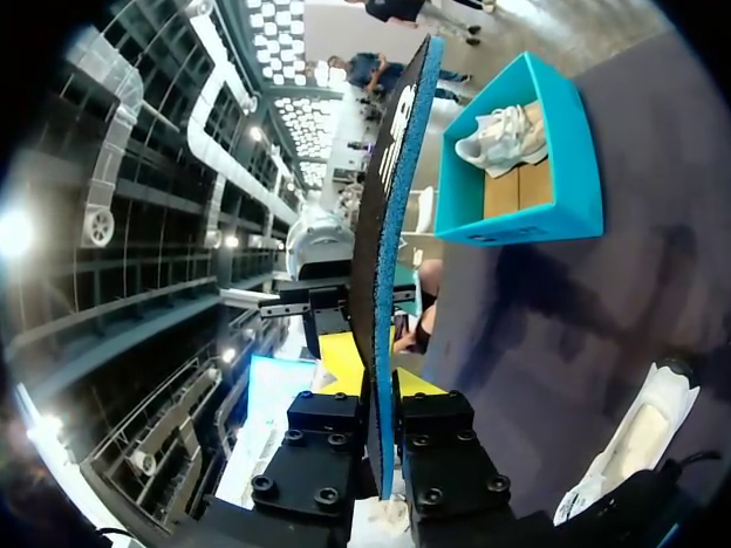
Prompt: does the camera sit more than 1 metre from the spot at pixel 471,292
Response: no

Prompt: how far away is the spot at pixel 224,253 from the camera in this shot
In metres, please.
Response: ~6.0 metres

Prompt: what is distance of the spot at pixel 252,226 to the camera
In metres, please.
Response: ~6.9 metres

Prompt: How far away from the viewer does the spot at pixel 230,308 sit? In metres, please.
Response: ~6.2 metres

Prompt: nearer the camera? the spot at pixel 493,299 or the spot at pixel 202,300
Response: the spot at pixel 493,299

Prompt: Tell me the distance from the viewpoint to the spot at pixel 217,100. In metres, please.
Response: ~3.9 metres

